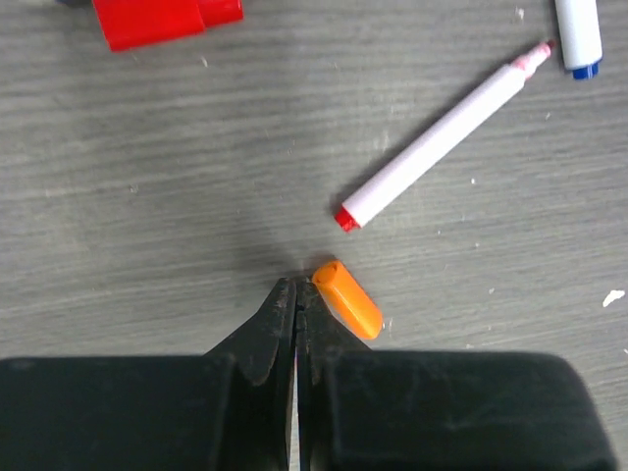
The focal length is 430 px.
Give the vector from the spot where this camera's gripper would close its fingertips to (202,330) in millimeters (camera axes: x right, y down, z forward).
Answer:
(-33, 15, 1)

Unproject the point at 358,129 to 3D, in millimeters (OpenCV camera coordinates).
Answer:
(14, -33, 133)

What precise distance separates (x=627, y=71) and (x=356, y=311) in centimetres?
12.3

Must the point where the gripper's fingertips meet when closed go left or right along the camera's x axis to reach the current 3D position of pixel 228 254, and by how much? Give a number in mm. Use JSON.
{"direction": "left", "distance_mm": 21}

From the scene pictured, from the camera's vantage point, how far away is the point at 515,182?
0.504 feet

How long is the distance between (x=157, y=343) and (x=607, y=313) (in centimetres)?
19.2

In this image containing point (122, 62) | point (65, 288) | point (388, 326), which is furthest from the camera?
point (388, 326)

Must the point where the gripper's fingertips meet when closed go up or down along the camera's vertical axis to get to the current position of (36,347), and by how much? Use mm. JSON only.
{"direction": "down", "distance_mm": 19}

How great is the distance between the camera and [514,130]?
5.73 inches

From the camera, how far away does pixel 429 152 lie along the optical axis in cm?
13.4

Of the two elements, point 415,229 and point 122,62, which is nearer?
point 122,62

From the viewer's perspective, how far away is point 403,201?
5.78 inches

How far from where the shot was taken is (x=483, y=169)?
0.15 m

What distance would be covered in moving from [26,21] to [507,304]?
0.19m

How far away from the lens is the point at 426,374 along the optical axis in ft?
0.11

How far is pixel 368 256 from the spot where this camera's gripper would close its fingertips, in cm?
2.9

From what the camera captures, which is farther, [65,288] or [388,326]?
[388,326]

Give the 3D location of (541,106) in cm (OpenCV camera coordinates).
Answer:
(7.6, -4.3, 14.4)

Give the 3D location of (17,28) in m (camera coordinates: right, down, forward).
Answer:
(-0.074, -0.052, 0.103)

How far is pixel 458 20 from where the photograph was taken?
12.7 centimetres

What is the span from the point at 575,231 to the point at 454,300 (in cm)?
5.5

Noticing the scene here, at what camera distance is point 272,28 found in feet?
0.38

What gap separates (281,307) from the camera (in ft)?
0.37

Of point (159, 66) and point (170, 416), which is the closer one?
point (170, 416)

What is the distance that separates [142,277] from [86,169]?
0.125ft

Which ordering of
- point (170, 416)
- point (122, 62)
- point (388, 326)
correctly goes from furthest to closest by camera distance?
point (388, 326)
point (122, 62)
point (170, 416)
